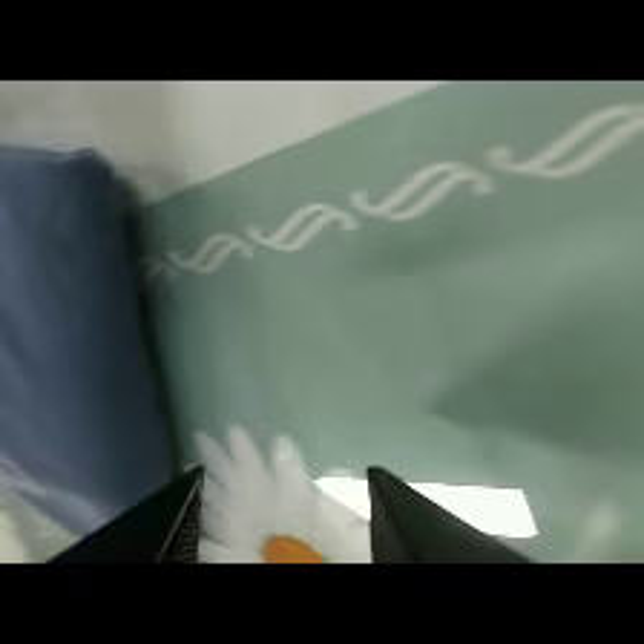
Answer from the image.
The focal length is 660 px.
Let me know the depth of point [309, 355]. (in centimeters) About 18.9 cm.
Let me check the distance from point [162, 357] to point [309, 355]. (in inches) That's roughly 2.8 in.
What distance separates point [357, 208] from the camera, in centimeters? About 15.8 cm from the camera.
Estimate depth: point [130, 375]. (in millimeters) Its depth is about 232 mm.
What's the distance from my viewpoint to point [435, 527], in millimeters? 150 mm, roughly.
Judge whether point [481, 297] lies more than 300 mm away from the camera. no
